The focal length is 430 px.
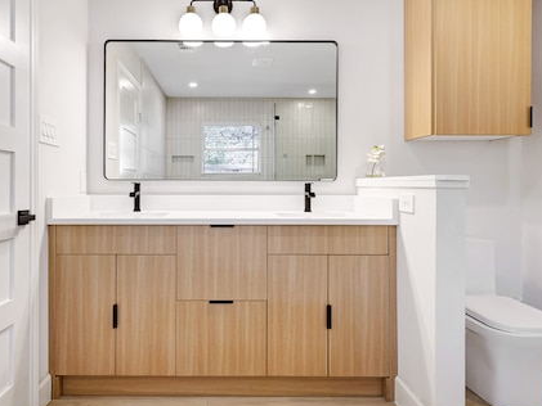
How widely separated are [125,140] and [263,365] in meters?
1.49

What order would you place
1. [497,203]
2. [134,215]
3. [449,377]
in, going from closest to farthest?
[449,377] < [134,215] < [497,203]

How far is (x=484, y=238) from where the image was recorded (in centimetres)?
283

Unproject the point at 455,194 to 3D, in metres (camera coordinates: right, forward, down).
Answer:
(0.72, 1.80, -0.04)

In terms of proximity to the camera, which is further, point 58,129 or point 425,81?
point 425,81

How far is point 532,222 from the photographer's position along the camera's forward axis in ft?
9.16

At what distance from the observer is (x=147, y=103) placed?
100 inches

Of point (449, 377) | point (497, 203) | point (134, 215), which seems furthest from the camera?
point (497, 203)

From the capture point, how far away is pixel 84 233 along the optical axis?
2.00m

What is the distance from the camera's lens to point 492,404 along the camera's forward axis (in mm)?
2175

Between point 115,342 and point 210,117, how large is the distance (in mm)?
1365

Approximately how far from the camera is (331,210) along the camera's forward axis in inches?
107

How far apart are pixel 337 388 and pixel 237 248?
85 centimetres

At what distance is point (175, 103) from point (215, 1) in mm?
657

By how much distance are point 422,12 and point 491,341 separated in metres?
1.74

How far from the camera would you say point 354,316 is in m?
2.16

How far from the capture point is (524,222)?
9.35ft

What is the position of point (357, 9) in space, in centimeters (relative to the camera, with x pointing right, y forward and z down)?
(52, 268, -120)

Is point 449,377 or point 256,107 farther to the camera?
point 256,107

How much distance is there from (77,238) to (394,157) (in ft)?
6.26

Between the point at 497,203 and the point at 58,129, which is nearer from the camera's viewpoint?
the point at 58,129

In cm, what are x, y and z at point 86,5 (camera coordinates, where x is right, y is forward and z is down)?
(-112, 245, -121)

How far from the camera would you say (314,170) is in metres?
2.67
